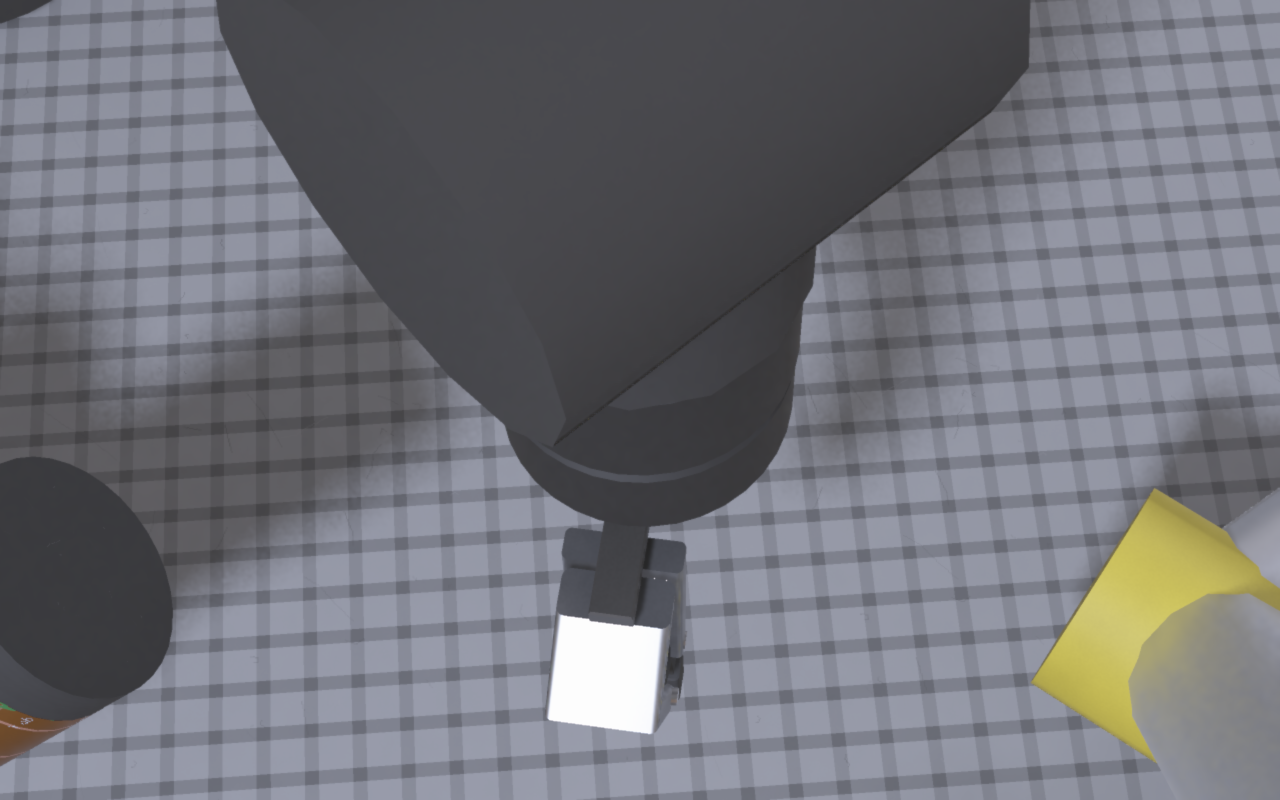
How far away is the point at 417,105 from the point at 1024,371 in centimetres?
51.7

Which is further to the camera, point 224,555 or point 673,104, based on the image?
point 224,555

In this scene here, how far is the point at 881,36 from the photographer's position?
33.1 cm

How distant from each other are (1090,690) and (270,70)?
379 mm

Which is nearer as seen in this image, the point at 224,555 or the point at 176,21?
the point at 224,555

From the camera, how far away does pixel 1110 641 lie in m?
0.624

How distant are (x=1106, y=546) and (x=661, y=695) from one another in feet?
1.092

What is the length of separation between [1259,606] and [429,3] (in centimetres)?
39.1

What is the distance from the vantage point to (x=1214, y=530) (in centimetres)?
64.6

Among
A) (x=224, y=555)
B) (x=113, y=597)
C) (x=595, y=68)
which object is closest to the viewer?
(x=595, y=68)

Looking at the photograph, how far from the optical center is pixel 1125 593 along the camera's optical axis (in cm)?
62.3

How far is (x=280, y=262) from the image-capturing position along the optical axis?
0.804 m

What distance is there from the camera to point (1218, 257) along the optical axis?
31.78 inches

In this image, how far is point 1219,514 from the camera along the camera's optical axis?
0.765 meters

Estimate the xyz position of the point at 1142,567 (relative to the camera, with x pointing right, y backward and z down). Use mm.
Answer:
(153, -626, 51)

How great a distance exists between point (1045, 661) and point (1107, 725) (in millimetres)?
29

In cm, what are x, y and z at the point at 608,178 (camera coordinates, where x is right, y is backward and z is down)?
(-0.5, -31.4, -3.4)

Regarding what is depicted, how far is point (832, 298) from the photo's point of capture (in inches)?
31.46

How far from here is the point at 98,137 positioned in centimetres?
82.5

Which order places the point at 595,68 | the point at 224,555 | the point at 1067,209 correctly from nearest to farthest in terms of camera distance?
1. the point at 595,68
2. the point at 224,555
3. the point at 1067,209

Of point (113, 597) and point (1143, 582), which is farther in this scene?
point (1143, 582)

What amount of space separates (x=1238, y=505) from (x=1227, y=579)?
0.486ft

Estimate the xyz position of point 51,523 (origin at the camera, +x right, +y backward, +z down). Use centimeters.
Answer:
(-15.3, -53.4, 3.2)
